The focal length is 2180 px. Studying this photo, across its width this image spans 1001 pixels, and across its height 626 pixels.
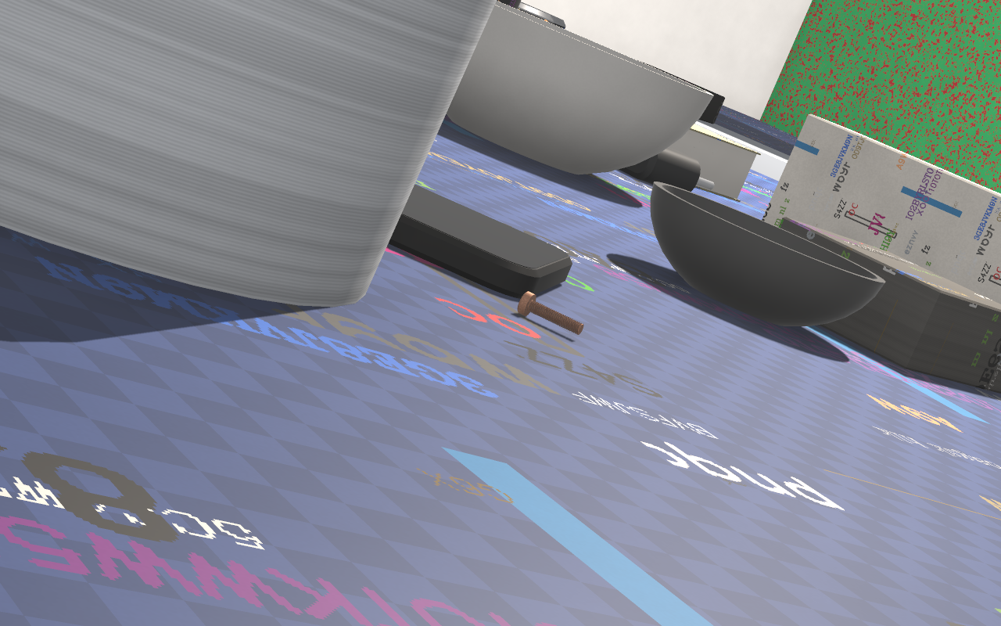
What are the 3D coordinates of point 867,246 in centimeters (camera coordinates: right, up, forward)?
(14.1, 2.5, 83.5)

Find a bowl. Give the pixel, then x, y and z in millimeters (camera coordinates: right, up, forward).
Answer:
(569, 97), at (30, 93, 943)

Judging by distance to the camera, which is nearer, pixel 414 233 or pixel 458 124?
pixel 414 233

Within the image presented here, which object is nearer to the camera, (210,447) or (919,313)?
(210,447)

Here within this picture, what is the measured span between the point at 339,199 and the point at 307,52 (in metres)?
0.034

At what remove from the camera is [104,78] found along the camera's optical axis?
0.370 metres

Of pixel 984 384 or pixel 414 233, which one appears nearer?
pixel 414 233

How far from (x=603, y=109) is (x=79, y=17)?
593 millimetres

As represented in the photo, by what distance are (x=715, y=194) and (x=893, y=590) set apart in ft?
3.006

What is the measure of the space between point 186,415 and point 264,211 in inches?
3.88

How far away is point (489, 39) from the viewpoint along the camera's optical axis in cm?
94.1

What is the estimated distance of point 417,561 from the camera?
0.280 meters

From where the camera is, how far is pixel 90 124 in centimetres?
37.2

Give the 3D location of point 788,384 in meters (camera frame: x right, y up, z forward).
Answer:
(0.079, -0.020, 0.596)

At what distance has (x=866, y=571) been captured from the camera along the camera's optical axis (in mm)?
392

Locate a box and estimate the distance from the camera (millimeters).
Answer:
(917, 315), 763 millimeters

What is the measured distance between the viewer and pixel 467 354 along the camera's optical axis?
1.439ft

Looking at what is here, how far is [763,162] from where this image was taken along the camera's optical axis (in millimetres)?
1830

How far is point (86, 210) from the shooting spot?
0.377 meters
